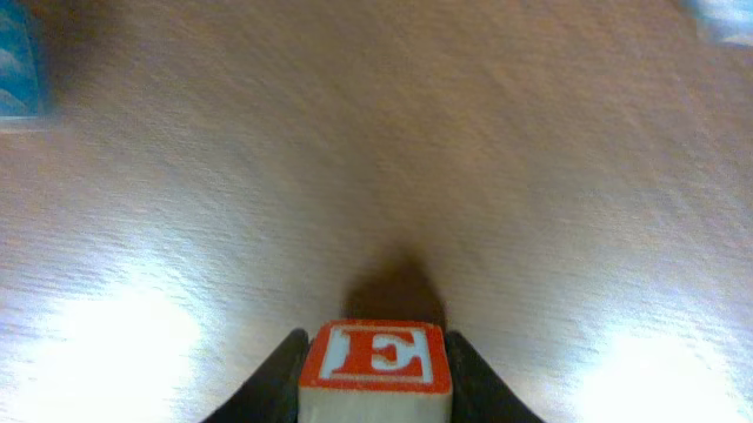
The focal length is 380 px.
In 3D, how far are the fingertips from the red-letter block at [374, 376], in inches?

Approximately 0.9 inches.

